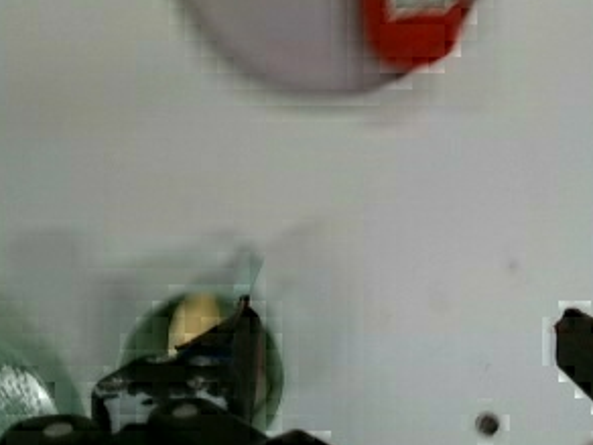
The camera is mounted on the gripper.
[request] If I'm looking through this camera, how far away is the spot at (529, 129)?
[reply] Depth: 474 millimetres.
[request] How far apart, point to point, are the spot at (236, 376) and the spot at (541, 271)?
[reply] Roughly 408 millimetres.
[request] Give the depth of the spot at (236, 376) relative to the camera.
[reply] Close to 117 millimetres.
